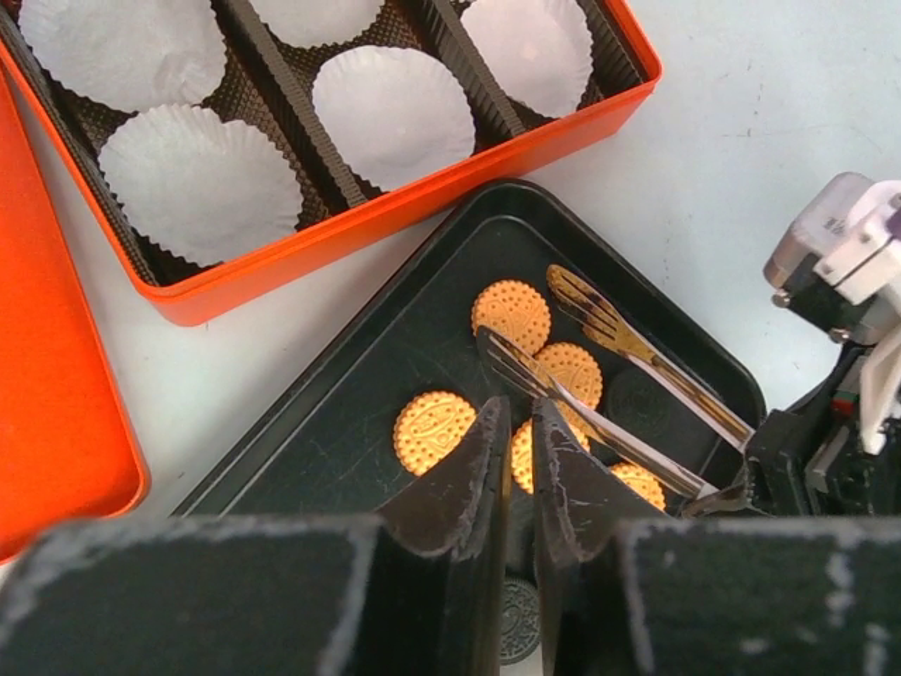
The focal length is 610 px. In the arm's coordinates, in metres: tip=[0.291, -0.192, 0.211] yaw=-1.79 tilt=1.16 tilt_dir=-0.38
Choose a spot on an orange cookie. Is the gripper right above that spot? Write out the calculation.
Orange cookie: pixel (434, 421)
Spot straight below the gripper: (403, 458)
Offset right in the image ≈ 0.014 m
Offset up in the image ≈ 0.020 m
Image right, in the arm's axes = (cos(yaw), sin(yaw)) = (cos(-1.79), sin(-1.79)) = (-0.217, -0.976)
Image up, in the arm's axes = (-sin(yaw), cos(yaw)) = (0.976, -0.217)
Move = offset right × image right + offset up × image up = 0.014 × (-0.217, -0.976) + 0.020 × (0.976, -0.217) = (0.016, -0.018) m
Goal = tip + move = (0.291, -0.192) + (0.016, -0.018) = (0.307, -0.210) m
Distance to move = √(0.016² + (-0.018)²) = 0.024 m
Lined up (within 0.02 m)? 0.024 ≥ 0.02, so no
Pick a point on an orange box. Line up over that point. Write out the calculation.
Orange box: pixel (214, 289)
Spot straight below the gripper: (403, 458)
Offset right in the image ≈ -0.097 m
Offset up in the image ≈ 0.074 m
Image right, in the arm's axes = (cos(yaw), sin(yaw)) = (cos(-1.79), sin(-1.79)) = (-0.217, -0.976)
Image up, in the arm's axes = (-sin(yaw), cos(yaw)) = (0.976, -0.217)
Move = offset right × image right + offset up × image up = -0.097 × (-0.217, -0.976) + 0.074 × (0.976, -0.217) = (0.093, 0.079) m
Goal = tip + move = (0.291, -0.192) + (0.093, 0.079) = (0.384, -0.113) m
Distance to move = √(0.093² + 0.079²) = 0.122 m
Lined up to begin with (within 0.02 m)? 0.122 ≥ 0.02, so no
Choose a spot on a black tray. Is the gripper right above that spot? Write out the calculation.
Black tray: pixel (310, 464)
Spot straight below the gripper: (403, 458)
Offset right in the image ≈ -0.048 m
Offset up in the image ≈ -0.004 m
Image right, in the arm's axes = (cos(yaw), sin(yaw)) = (cos(-1.79), sin(-1.79)) = (-0.217, -0.976)
Image up, in the arm's axes = (-sin(yaw), cos(yaw)) = (0.976, -0.217)
Move = offset right × image right + offset up × image up = -0.048 × (-0.217, -0.976) + (-0.004) × (0.976, -0.217) = (0.007, 0.048) m
Goal = tip + move = (0.291, -0.192) + (0.007, 0.048) = (0.298, -0.144) m
Distance to move = √(0.007² + 0.048²) = 0.049 m
Lined up (within 0.02 m)? 0.049 ≥ 0.02, so no
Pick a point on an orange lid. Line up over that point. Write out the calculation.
Orange lid: pixel (33, 454)
Spot straight below the gripper: (403, 458)
Offset right in the image ≈ -0.172 m
Offset up in the image ≈ 0.000 m
Image right, in the arm's axes = (cos(yaw), sin(yaw)) = (cos(-1.79), sin(-1.79)) = (-0.217, -0.976)
Image up, in the arm's axes = (-sin(yaw), cos(yaw)) = (0.976, -0.217)
Move = offset right × image right + offset up × image up = -0.172 × (-0.217, -0.976) + 0.000 × (0.976, -0.217) = (0.037, 0.168) m
Goal = tip + move = (0.291, -0.192) + (0.037, 0.168) = (0.328, -0.024) m
Distance to move = √(0.037² + 0.168²) = 0.172 m
Lined up to begin with (within 0.02 m)? 0.172 ≥ 0.02, so no
